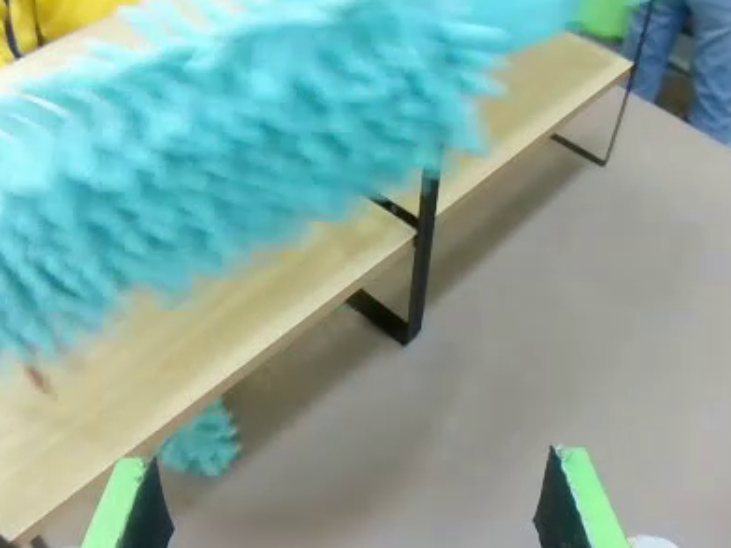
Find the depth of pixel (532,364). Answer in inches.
The depth is 29.0 in.
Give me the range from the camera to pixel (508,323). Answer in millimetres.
Roughly 780 mm from the viewpoint.
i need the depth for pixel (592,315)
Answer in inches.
Around 31.4 in.
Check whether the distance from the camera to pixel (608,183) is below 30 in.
No.
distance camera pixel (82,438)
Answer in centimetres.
Around 44.5 cm.
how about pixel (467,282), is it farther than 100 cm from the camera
No.
